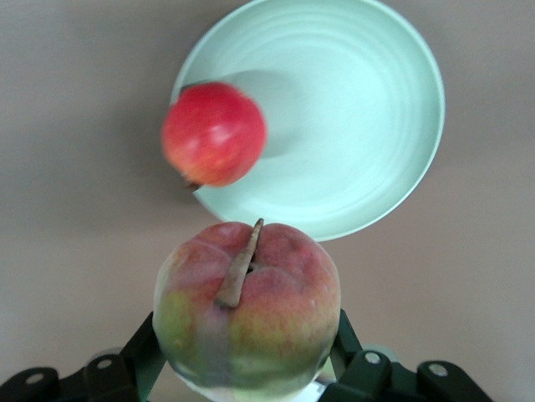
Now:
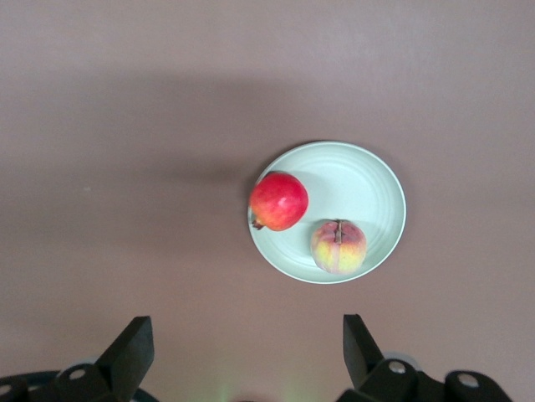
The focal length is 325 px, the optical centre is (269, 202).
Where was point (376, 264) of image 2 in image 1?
[402, 196]
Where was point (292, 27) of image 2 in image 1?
out of view
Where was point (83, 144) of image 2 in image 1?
out of view
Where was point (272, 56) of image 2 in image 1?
out of view
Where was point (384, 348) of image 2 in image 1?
[430, 295]
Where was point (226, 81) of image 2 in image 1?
out of view
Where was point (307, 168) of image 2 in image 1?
[253, 62]
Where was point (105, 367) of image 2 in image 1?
on the gripper
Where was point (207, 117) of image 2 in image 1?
[48, 11]
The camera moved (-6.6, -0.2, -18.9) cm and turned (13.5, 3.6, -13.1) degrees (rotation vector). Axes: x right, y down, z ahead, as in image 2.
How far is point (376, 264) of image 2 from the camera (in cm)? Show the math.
Match in image 1: (402, 196)
Lens distortion: small
Corrected for the turn = (402, 196) rotated by (-13.5, -3.6, 13.1) degrees = (372, 301)
Disparity in y = 301 − 264 = 37 px
Pixels from centre = 301 − 202 = 99 px
Depth = (focal length × move down − pixels from centre × move ahead) ÷ disparity = (325 × (-0.2) − 99 × (-18.9)) ÷ 37 = (-65 − (-1871.1)) ÷ 37 = 1806.1 ÷ 37 = 48.8 cm
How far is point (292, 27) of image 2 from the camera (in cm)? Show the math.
Match in image 1: out of view, so can't triangulate
Estimated depth ≈ 40.2 cm
